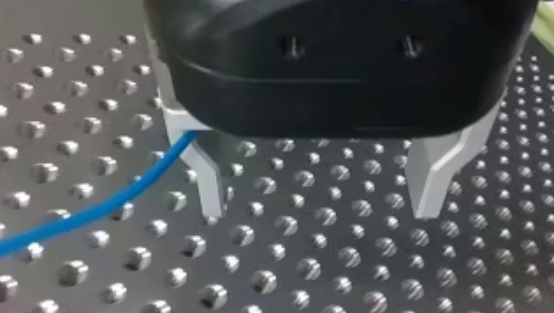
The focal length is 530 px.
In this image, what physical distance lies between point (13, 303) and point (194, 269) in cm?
5.5

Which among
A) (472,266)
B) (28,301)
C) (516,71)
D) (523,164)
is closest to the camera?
(28,301)

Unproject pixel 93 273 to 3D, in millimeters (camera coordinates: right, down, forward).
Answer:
(-57, 37, 167)

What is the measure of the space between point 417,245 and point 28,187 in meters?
0.15

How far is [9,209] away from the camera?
171mm

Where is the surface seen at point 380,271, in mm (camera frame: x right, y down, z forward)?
(41, 46, 210)

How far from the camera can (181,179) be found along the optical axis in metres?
0.20

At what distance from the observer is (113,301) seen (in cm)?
16.5

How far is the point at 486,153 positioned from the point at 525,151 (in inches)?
1.26

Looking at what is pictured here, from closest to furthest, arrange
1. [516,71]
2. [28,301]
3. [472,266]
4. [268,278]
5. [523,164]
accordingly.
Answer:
[28,301] → [268,278] → [472,266] → [523,164] → [516,71]

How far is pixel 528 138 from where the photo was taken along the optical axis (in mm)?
319

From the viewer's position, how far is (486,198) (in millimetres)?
266

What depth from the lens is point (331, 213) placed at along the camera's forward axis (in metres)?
0.22

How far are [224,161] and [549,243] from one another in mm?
165

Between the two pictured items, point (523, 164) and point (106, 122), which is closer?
point (106, 122)

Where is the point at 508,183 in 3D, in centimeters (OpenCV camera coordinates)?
(12.2, 1.4, 28.2)

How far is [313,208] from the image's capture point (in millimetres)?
219

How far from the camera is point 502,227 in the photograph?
25.5cm

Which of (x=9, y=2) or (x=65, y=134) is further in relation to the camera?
(x=9, y=2)

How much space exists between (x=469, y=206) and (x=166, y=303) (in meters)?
0.16

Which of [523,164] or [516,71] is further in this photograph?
[516,71]

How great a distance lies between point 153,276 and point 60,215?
0.04 meters

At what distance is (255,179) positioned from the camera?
21.8 centimetres
